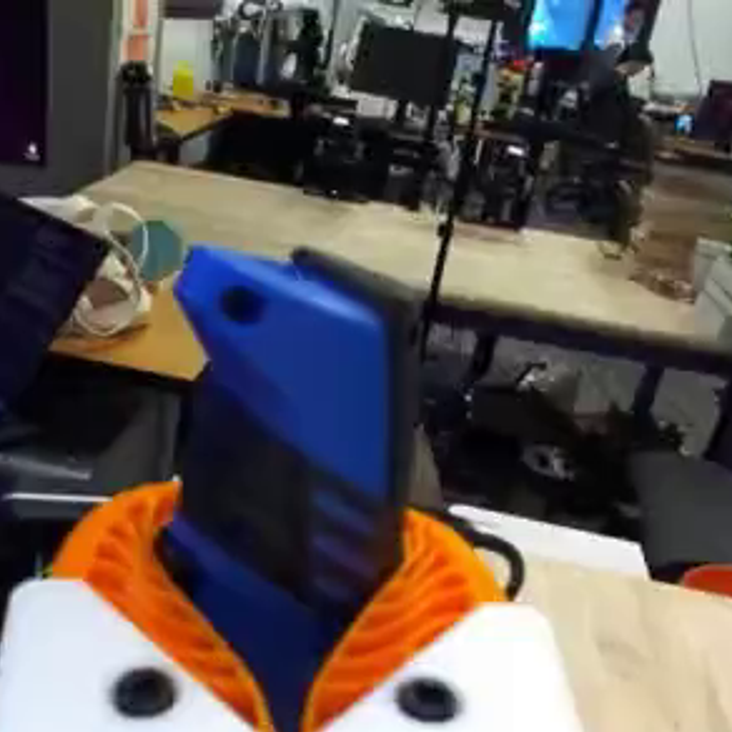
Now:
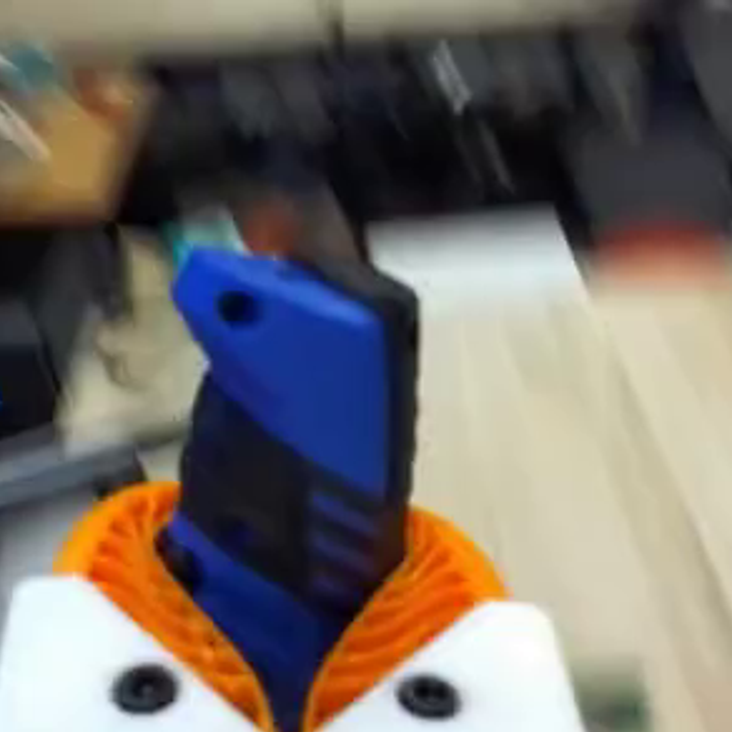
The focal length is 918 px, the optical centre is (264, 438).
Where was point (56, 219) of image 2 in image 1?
[144, 369]
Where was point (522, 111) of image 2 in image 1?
[596, 430]
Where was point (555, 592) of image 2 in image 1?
out of view
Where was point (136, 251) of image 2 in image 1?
hidden
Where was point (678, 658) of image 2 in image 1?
out of view
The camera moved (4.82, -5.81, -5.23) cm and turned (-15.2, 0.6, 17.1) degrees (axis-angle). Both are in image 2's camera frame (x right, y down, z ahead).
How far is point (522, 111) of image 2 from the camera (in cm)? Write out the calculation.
Same point in image 1: (596, 430)
Lens distortion: small
Corrected for the turn = (596, 430) rotated by (15.2, -0.6, -17.1) degrees = (547, 81)
Parallax in y = 81 - 111 = -30 px
Pixels from centre = 81 - 438 = -357 px
Depth = (focal length * move down - pixels from centre * move ahead) / parallax = (918 * (-5.81) - (-357) * (-5.23)) / (-30) = (-5333.58 - 1867.11) / (-30) = -7200.69 / (-30) = 240.0 cm
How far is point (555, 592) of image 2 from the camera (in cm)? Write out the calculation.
Same point in image 1: out of view, so can't triangulate
Estimated depth ≈ 63.3 cm
